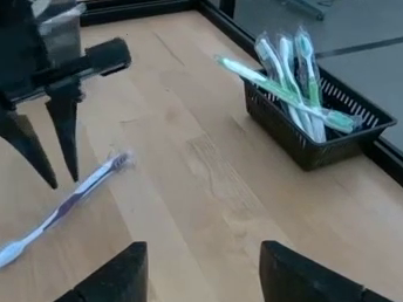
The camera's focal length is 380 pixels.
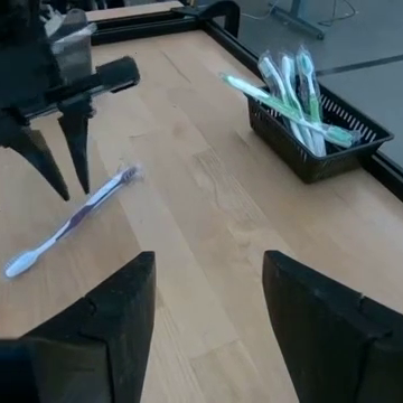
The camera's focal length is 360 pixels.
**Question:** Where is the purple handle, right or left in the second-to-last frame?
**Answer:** Left.

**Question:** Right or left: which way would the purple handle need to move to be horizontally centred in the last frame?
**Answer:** Right.

